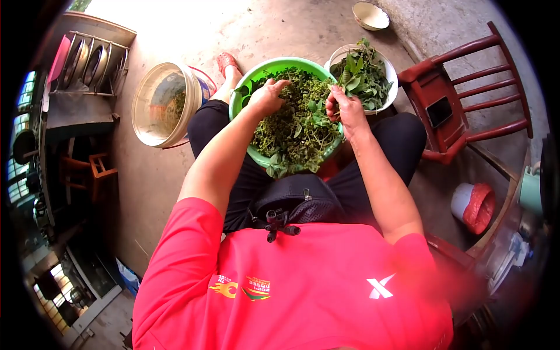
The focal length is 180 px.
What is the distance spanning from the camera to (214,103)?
0.462 meters

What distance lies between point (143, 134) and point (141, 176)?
1.781ft

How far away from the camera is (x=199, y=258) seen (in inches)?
6.69

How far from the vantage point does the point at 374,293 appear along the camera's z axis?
158 mm

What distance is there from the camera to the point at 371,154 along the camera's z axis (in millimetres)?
318

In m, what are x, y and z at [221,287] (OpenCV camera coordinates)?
(-0.064, 0.118, 0.159)

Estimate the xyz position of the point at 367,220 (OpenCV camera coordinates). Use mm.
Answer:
(191, 93, 359)

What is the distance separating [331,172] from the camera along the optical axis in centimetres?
64.4

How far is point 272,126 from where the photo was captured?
0.491 metres

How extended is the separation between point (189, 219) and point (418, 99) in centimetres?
71.6

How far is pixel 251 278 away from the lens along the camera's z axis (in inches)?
6.78

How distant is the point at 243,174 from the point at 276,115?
192 mm

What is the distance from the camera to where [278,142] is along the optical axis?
52.2cm

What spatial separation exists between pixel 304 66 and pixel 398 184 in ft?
1.346

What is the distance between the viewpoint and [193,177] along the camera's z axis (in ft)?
0.818

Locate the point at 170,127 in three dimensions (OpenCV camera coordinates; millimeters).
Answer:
(-519, -238, 696)
